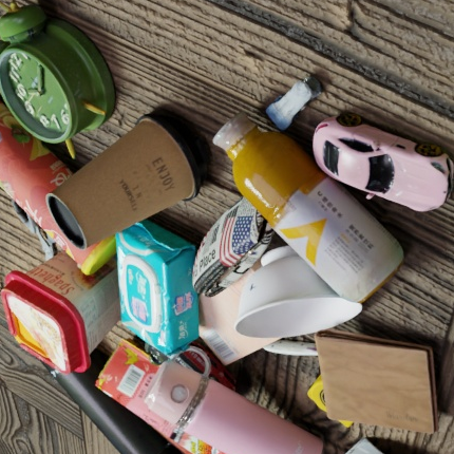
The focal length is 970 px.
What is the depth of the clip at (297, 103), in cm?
79.6
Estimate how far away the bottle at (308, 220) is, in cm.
82.4
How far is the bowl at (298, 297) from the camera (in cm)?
89.3
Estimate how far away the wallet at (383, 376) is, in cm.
91.9
